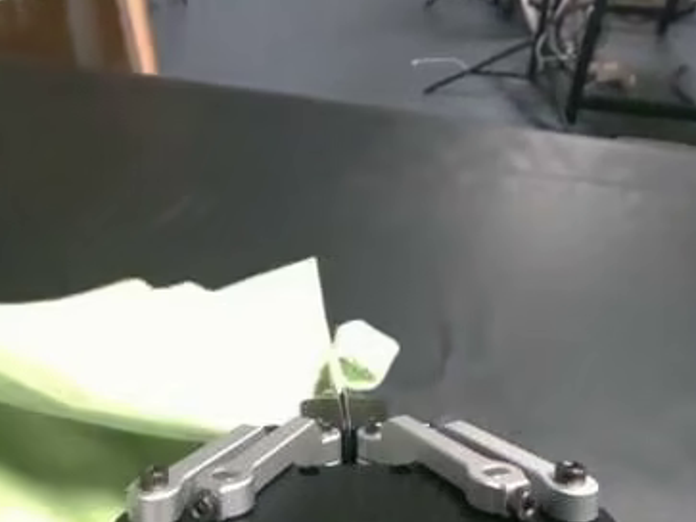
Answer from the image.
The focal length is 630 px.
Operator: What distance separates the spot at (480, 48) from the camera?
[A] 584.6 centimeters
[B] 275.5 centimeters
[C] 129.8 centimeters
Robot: B
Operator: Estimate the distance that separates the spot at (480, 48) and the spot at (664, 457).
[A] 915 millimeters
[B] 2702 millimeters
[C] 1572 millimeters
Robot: B
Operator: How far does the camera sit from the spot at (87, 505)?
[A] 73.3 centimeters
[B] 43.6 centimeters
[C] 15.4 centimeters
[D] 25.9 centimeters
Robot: D
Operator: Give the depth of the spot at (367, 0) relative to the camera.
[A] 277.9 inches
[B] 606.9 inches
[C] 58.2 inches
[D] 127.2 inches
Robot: D
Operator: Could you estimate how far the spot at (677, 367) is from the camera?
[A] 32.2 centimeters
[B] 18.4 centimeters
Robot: A
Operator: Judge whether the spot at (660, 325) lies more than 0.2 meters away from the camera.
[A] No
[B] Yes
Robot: B
